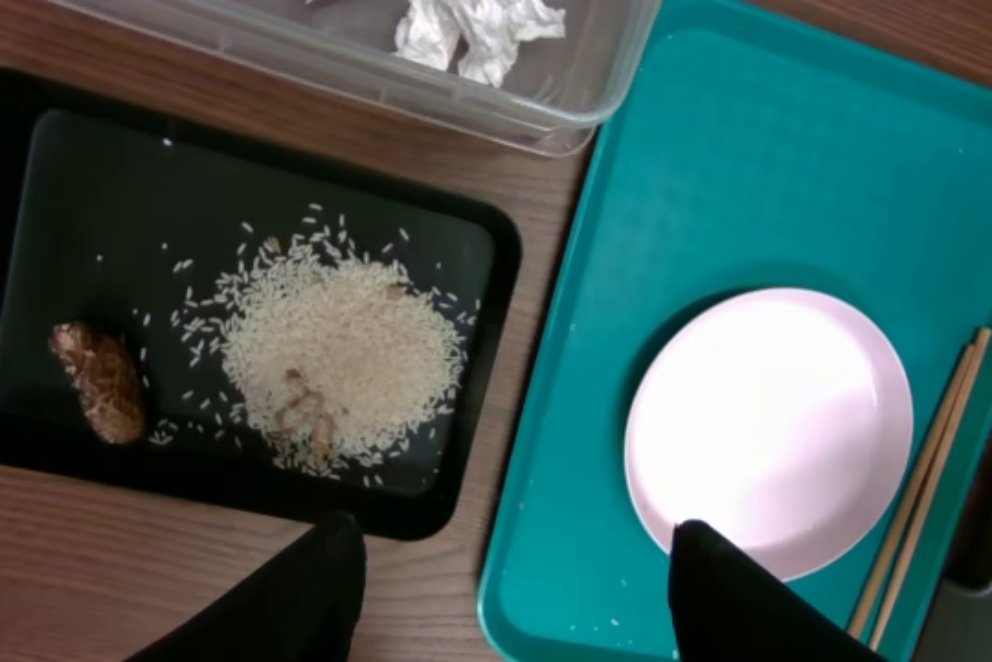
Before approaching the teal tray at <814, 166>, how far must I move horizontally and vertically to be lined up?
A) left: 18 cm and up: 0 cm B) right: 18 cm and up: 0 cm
B
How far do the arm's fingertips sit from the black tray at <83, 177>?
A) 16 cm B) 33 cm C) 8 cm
B
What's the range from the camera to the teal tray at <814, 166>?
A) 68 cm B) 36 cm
B
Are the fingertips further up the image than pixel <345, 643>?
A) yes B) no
A
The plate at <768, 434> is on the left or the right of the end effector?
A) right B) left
A
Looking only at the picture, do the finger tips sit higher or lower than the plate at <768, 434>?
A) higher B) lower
B
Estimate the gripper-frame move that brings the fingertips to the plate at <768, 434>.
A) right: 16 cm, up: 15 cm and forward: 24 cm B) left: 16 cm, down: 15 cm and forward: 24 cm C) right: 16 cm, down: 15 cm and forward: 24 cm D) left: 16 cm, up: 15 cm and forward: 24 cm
C
